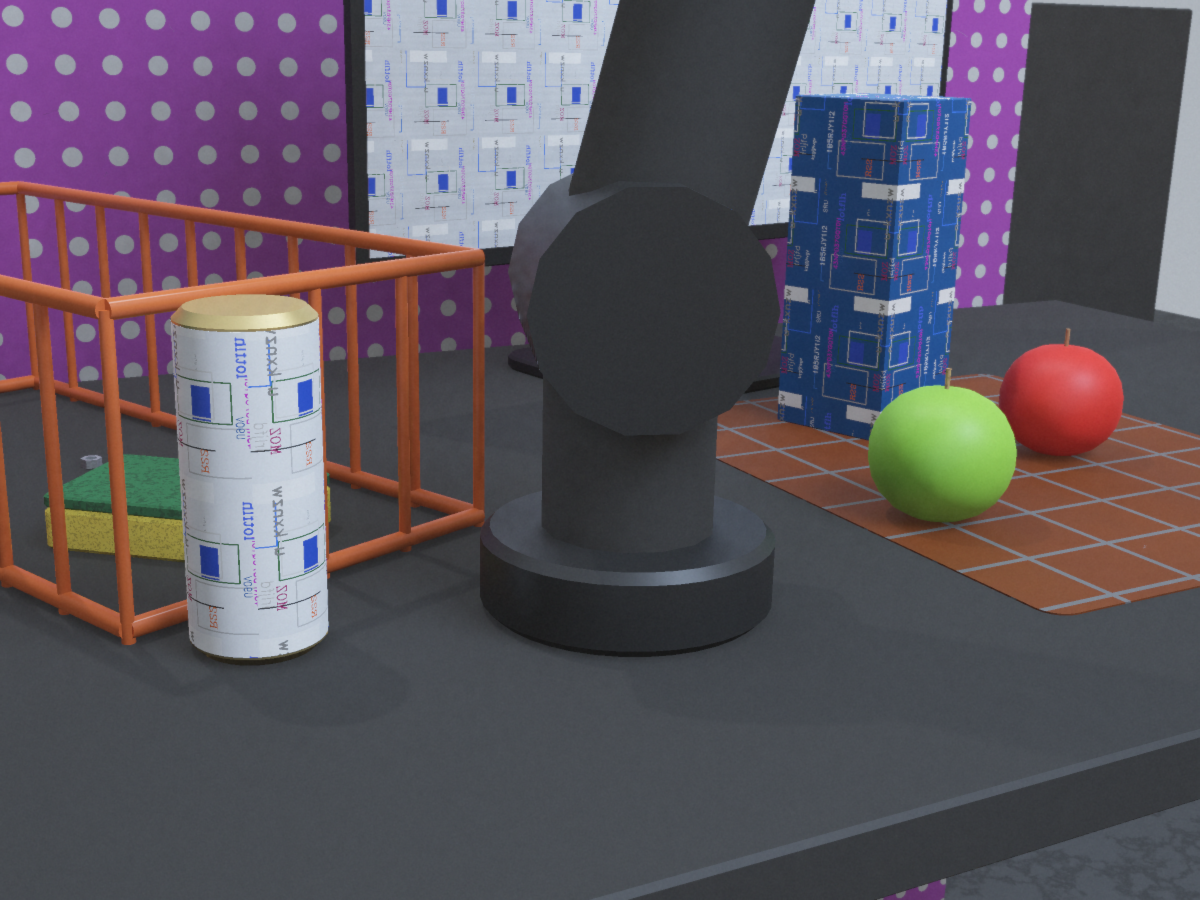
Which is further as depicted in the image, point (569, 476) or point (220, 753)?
point (569, 476)

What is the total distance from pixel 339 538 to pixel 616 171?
244 millimetres

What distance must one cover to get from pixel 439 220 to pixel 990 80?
28.14 inches

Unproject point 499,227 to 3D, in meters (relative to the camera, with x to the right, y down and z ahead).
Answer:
(-0.064, -0.142, 0.930)

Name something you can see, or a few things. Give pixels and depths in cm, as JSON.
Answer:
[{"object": "nut", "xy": [91, 462], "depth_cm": 79.0}, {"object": "box", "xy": [870, 254], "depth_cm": 85.4}]

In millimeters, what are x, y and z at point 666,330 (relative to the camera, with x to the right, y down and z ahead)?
(25, -44, 540)

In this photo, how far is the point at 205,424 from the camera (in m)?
0.524

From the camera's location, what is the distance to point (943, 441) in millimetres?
697

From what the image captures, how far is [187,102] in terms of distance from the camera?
1.054m

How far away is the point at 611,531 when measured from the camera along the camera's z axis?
577mm

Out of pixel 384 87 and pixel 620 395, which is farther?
pixel 384 87

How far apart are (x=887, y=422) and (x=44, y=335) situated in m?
0.390

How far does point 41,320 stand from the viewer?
0.562 m

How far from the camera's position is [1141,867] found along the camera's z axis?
2.001 m

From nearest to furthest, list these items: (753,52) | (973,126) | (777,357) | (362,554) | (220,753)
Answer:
(220,753)
(753,52)
(362,554)
(777,357)
(973,126)

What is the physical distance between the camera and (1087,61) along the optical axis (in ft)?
9.077

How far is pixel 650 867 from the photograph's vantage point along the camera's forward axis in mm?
423

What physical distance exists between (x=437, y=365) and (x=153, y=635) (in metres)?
0.503
